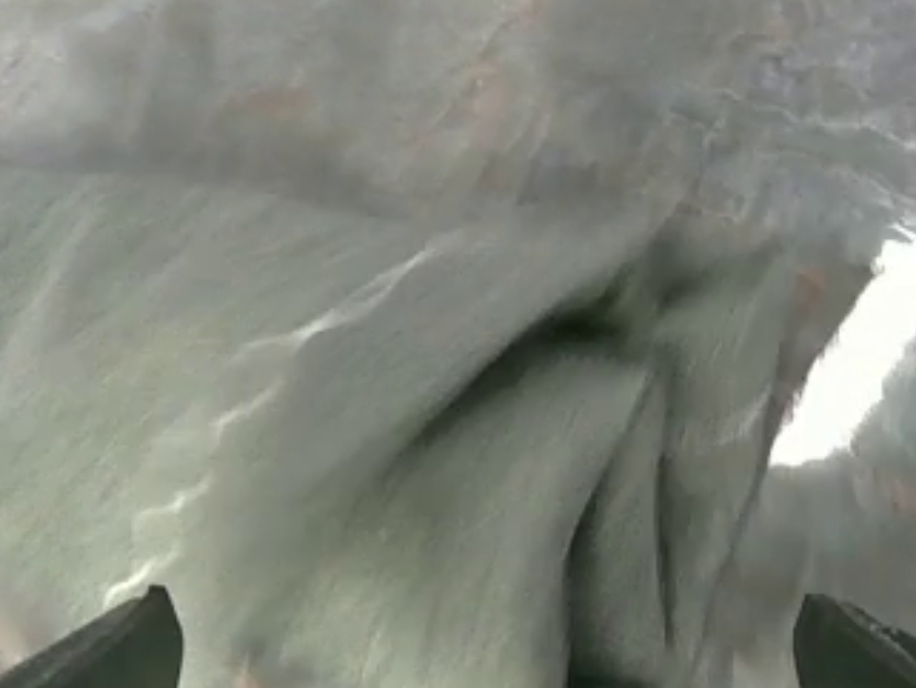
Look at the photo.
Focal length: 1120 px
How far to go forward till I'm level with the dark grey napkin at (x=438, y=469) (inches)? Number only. 0.8
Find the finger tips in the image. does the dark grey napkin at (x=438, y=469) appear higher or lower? higher
